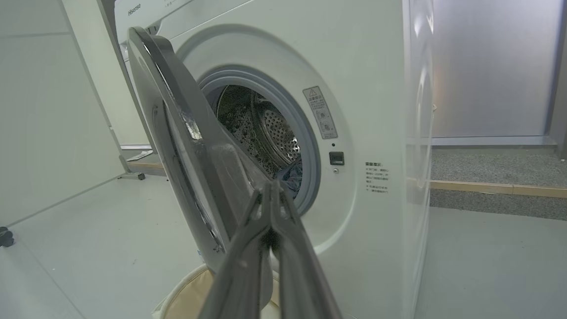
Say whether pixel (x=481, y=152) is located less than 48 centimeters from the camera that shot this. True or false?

false

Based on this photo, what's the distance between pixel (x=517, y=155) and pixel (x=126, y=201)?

225.0 centimeters

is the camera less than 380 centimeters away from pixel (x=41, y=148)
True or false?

true

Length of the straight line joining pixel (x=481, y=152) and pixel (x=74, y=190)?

260.1 centimeters

